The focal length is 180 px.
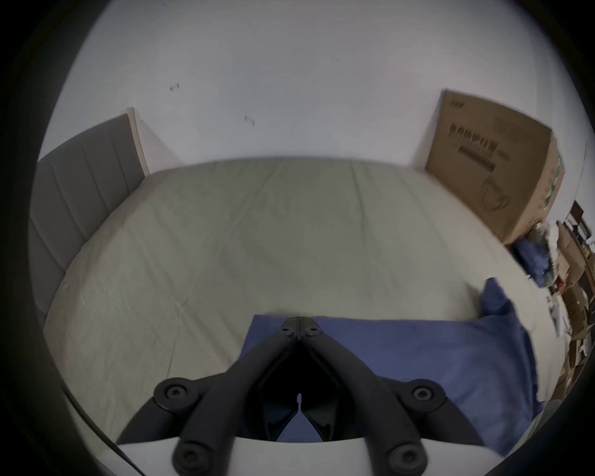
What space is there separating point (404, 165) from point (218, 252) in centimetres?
95.3

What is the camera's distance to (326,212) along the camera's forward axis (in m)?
0.41

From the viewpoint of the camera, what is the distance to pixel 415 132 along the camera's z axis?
26.77 inches

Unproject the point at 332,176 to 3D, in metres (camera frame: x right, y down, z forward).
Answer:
(0.119, -0.208, 0.581)

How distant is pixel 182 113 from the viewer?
565mm

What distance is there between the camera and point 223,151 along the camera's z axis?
2.370 feet

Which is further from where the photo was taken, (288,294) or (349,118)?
(349,118)

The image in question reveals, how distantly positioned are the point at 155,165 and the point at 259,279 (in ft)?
2.99

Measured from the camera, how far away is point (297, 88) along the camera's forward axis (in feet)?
1.85

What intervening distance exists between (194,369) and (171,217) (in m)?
0.37

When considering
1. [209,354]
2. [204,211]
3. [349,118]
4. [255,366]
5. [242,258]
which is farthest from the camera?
[349,118]

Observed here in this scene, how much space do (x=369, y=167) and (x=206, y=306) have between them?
2.463 ft

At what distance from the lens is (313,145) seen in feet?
2.43

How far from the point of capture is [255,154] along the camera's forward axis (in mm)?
745

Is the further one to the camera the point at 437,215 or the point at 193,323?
the point at 437,215

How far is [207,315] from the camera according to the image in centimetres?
22.2

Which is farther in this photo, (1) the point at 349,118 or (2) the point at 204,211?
(1) the point at 349,118

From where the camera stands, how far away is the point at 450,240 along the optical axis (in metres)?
0.36

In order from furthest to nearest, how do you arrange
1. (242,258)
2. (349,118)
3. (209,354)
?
(349,118)
(242,258)
(209,354)

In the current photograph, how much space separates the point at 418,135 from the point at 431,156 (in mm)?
143

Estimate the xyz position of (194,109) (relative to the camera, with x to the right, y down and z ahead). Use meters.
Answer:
(-0.447, -0.557, 0.564)

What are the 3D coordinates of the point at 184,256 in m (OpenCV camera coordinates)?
(-0.216, 0.034, 0.302)

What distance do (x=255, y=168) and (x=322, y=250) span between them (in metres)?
0.46
